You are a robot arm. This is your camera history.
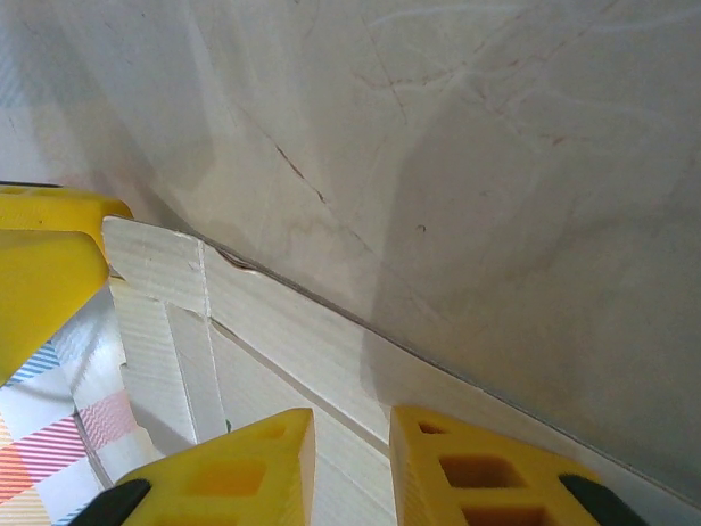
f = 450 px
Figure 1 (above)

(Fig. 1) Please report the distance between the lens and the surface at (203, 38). 10.1 cm
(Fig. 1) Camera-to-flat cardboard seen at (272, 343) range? 12.1 cm
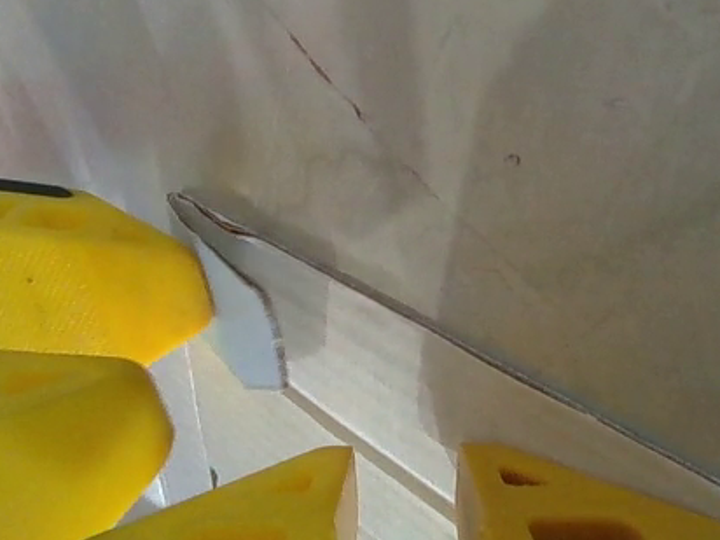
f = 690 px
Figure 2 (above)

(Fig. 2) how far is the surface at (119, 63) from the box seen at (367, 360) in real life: 8.0 cm
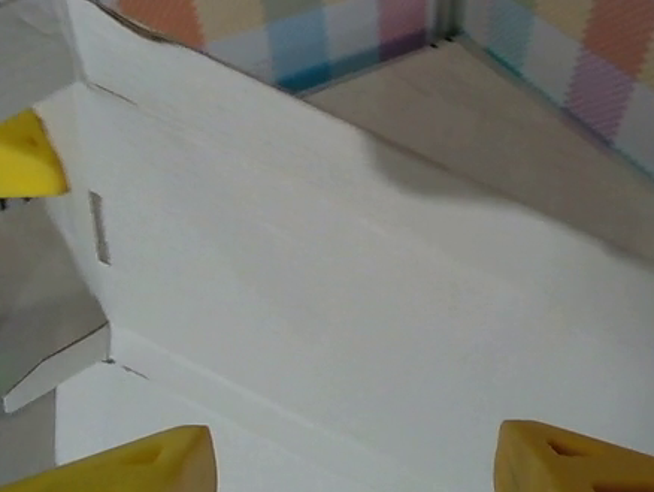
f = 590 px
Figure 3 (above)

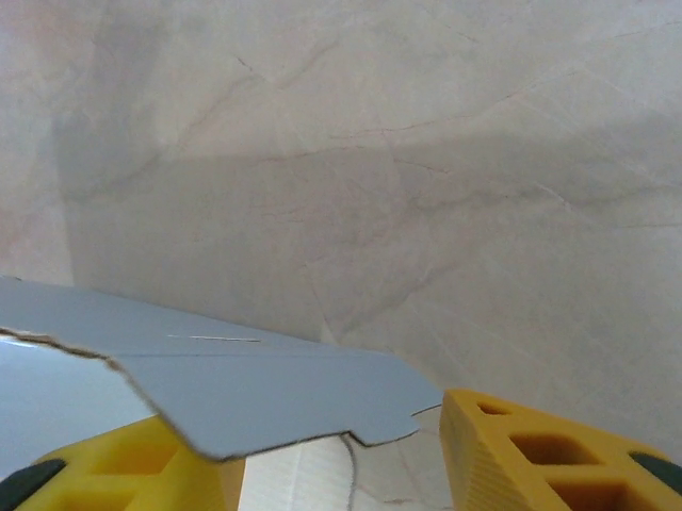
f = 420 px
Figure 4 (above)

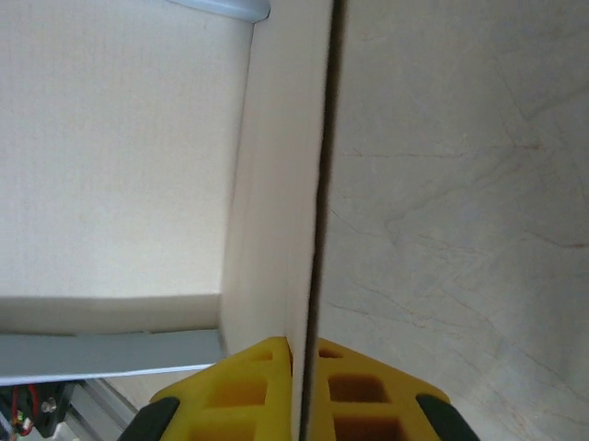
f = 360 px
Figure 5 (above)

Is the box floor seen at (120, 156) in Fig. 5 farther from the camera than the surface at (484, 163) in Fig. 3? no
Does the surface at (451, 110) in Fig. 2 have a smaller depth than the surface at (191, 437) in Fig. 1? yes
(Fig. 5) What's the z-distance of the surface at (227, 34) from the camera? 18.8 cm
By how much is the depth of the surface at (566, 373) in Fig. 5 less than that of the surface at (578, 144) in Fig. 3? 52.6 cm
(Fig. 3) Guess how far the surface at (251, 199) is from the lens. 15.2 cm
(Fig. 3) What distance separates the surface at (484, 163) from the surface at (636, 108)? 18.0 cm
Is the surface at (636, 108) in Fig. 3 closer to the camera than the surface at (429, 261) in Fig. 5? no
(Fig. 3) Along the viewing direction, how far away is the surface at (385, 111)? 76.6 cm
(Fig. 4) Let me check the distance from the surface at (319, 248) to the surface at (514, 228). 9.0 cm
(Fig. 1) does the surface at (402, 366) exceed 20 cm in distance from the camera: no
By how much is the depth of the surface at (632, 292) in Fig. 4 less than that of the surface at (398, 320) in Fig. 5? 6.8 cm
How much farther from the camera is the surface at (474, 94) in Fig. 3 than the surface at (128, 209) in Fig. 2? 61.6 cm
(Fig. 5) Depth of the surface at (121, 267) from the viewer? 20.1 cm
